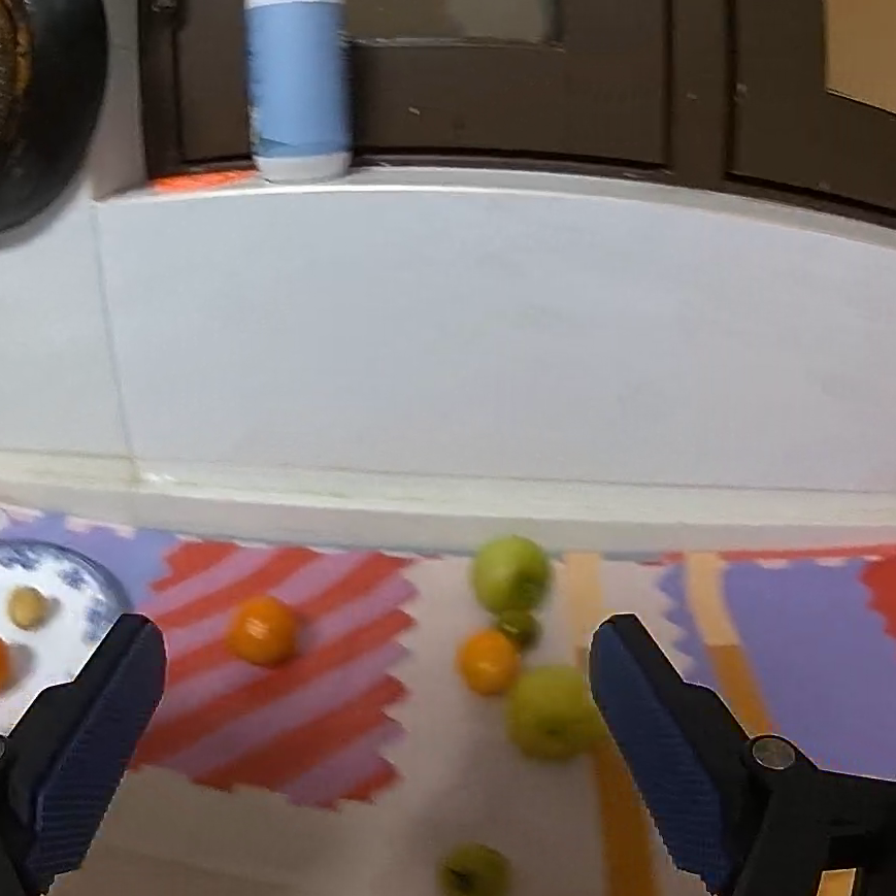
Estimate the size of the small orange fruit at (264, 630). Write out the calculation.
Real span ≈ 3.9 cm
Edges: (232, 618), (297, 644)
Span in the image = √((297 − 232)² + (644 − 618)²) = 70 px
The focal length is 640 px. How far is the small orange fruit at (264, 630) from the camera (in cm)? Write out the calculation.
Distance = focal length × real span / span in the image = 640 × 3.9 / 70 = 35.7 cm
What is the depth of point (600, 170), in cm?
37.1
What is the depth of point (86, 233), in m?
0.37
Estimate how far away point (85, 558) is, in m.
0.41
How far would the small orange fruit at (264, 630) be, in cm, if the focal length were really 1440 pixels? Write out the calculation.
Distance = focal length × real span / span in the image = 1440 × 3.9 / 70 = 80.2 cm
